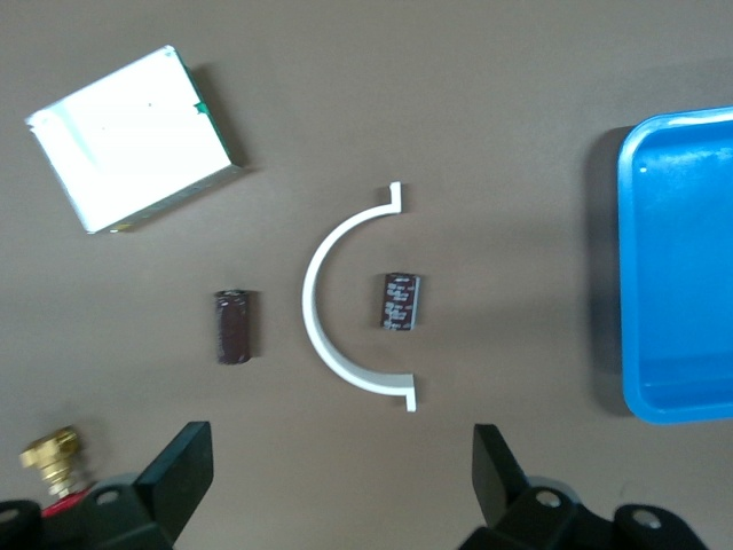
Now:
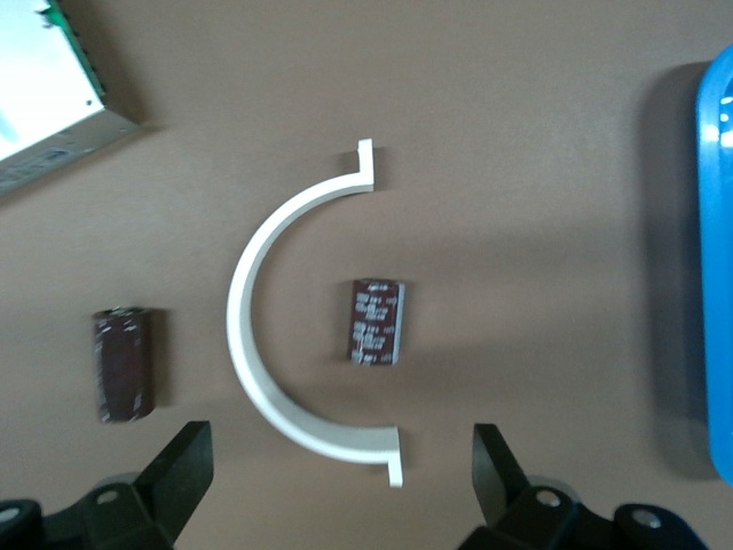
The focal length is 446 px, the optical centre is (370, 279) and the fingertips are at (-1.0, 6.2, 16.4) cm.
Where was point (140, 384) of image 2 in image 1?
[244, 341]
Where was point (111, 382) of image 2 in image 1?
[226, 339]
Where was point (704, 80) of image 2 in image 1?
[623, 146]
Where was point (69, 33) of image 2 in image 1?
[209, 115]
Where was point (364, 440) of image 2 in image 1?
[390, 381]
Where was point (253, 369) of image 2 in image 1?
[317, 333]
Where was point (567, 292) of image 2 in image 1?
[531, 284]
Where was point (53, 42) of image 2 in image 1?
[200, 121]
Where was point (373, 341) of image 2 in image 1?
[398, 315]
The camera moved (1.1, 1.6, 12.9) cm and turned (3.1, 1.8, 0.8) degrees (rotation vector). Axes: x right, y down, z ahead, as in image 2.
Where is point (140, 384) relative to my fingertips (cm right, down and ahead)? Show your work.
Same point in image 1: (244, 341)
Lens distortion: small
Corrected for the turn = (244, 341) rotated by (-3.1, -1.8, -0.8) degrees = (229, 368)
Shift in x = 229 − 140 = 89 px
Pixels from centre = 229 − 370 = -141 px
Depth = (focal length × move right − pixels from centre × move ahead) ÷ shift = (446 × 1.1 − (-141) × 12.9) ÷ 89 = (490.6 − (-1818.9)) ÷ 89 = 2309.5 ÷ 89 = 25.9 cm
Right of the camera = (x − centre x) × depth ÷ focal length = (140 − 370) × 25.9 ÷ 446 = -13.4 cm
Down from the camera = (y − centre y) × depth ÷ focal length = (384 − 279) × 25.9 ÷ 446 = 6.1 cm
From the fingertips = (right, down, depth) − fingertips = (-13.4, 6.1, 25.9) − (-1.0, 6.2, 16.4) = (-12.4, -0.1, 9.5) cm
Between the fingers? no
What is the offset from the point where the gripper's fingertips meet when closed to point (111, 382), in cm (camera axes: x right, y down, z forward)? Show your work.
Same point in image 1: (226, 339)
Lens distortion: small
Corrected for the turn = (226, 339) rotated by (-3.1, -1.8, -0.8) degrees = (210, 367)
Shift in x = 210 − 111 = 99 px
Pixels from centre = 210 − 370 = -160 px
Depth = (focal length × move right − pixels from centre × move ahead) ÷ shift = (446 × 1.1 − (-160) × 12.9) ÷ 99 = (490.6 − (-2064)) ÷ 99 = 2554.6 ÷ 99 = 25.8 cm
Right of the camera = (x − centre x) × depth ÷ focal length = (111 − 370) × 25.8 ÷ 446 = -15.0 cm
Down from the camera = (y − centre y) × depth ÷ focal length = (382 − 279) × 25.8 ÷ 446 = 6.0 cm
From the fingertips = (right, down, depth) − fingertips = (-15.0, 6.0, 25.8) − (-1.0, 6.2, 16.4) = (-14.0, -0.2, 9.4) cm
Between the fingers? no
